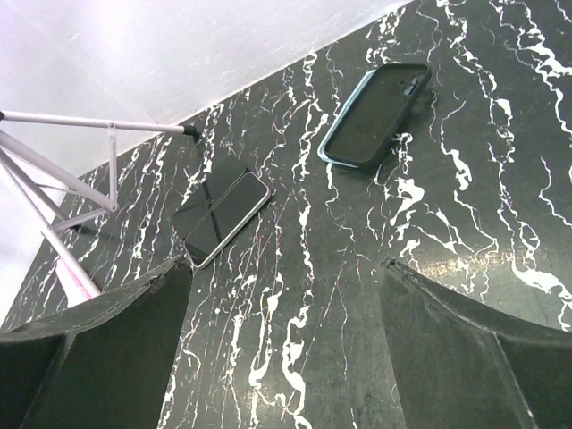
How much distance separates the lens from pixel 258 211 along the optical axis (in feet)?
1.561

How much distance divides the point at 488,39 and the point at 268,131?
31.7 cm

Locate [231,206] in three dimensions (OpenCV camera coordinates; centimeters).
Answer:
(-7.9, -1.6, 49.8)

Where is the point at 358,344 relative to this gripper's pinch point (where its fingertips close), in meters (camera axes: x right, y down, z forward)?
(0.066, 0.094, 0.164)

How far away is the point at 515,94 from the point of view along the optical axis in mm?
358

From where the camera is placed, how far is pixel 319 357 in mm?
326

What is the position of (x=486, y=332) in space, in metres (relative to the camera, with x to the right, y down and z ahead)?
(0.040, 0.023, 0.070)

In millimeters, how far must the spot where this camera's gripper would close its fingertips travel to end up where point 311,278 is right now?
232

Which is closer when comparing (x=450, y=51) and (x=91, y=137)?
(x=450, y=51)

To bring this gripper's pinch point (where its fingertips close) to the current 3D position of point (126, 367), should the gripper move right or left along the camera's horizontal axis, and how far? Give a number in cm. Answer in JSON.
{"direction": "left", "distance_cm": 4.0}

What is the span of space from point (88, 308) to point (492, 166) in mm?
354

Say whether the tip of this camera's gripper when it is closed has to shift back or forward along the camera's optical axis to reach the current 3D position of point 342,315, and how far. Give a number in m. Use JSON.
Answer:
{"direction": "forward", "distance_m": 0.186}

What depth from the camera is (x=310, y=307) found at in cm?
35.8

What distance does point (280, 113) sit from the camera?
1.870 ft

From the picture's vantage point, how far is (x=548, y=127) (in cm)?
32.1

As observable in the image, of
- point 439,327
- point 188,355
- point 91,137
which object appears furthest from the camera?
point 91,137

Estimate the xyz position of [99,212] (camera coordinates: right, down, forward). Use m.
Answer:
(-0.330, -0.010, 0.616)

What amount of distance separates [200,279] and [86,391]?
405 millimetres

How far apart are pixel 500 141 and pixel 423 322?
0.314m

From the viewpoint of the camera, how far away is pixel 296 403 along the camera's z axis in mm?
316

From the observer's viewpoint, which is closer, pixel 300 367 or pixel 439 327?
pixel 439 327

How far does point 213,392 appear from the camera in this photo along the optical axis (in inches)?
14.47

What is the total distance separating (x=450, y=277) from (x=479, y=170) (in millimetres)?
113

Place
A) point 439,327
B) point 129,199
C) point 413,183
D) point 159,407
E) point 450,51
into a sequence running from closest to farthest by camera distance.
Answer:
point 439,327
point 159,407
point 413,183
point 450,51
point 129,199

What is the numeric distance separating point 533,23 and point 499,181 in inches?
8.49

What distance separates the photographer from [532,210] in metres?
0.293

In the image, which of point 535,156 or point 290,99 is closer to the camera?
point 535,156
